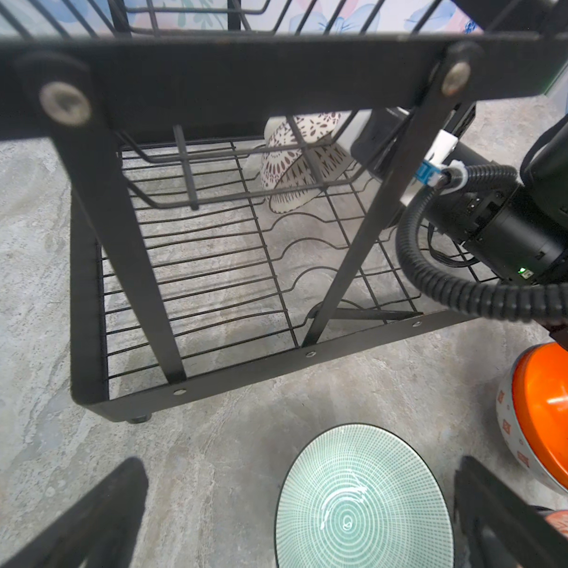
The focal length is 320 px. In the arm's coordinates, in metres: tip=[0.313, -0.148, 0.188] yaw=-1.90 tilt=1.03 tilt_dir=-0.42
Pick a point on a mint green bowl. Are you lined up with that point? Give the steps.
Mint green bowl: at (363, 507)
Where the gripper would land if lowered vertically: (265, 494)
Error right in the picture ≈ 0.072 m
Error up in the picture ≈ -0.009 m
Picture right, in the arm's axes = (cos(yaw), sin(yaw)) = (cos(-1.90), sin(-1.90)) = (-0.323, -0.946)
Picture up, in the arm's axes = (-sin(yaw), cos(yaw)) = (0.946, -0.323)
Move = error right × picture right + error up × picture up = 0.072 × (-0.323, -0.946) + (-0.009) × (0.946, -0.323) = (-0.032, -0.065) m
Goal = tip + move = (0.313, -0.148) + (-0.032, -0.065) = (0.281, -0.213) m
Distance to move = √((-0.032)² + (-0.065)²) = 0.072 m
Lined up (within 0.02 m)? 0.072 ≥ 0.02, so no
